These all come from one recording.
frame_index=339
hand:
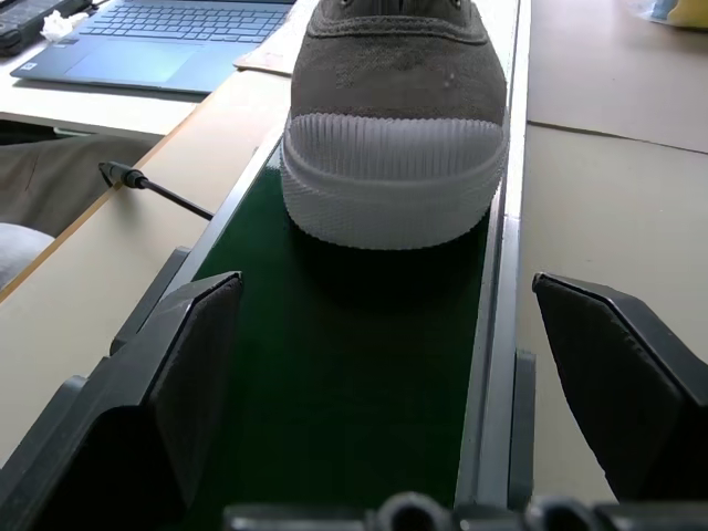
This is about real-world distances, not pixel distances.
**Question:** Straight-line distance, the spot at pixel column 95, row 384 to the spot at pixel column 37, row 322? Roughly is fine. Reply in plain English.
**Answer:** Close to 0.16 m.

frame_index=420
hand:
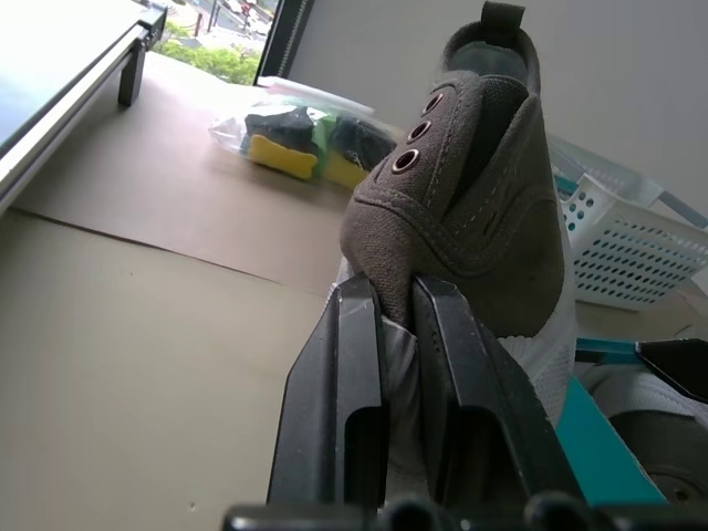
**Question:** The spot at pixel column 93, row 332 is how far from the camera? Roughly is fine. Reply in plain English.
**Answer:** It's roughly 0.23 m from the lens.

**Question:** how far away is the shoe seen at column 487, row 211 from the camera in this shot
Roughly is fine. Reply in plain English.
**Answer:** Close to 0.11 m.

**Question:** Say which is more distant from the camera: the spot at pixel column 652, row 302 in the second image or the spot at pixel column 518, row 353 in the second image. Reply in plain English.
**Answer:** The spot at pixel column 652, row 302 in the second image is further away.

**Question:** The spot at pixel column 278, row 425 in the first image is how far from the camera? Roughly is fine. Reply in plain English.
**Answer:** I'd say 0.11 m.

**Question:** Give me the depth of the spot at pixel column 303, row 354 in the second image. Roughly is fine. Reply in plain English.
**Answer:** 0.07 m, roughly.

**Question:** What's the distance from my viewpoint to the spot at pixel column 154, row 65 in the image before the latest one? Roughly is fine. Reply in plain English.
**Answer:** Somewhere near 0.46 m.

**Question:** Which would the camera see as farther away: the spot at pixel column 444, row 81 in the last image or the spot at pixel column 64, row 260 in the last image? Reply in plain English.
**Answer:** The spot at pixel column 64, row 260 in the last image is further away.

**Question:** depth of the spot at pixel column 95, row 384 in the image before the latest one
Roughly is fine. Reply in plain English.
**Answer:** 0.06 m from the camera.

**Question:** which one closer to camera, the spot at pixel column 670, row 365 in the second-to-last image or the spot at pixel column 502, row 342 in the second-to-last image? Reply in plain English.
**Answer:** Closer: the spot at pixel column 670, row 365 in the second-to-last image

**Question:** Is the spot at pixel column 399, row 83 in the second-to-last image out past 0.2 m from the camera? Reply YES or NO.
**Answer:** NO

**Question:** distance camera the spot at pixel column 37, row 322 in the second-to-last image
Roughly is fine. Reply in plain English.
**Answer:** Close to 0.19 m.

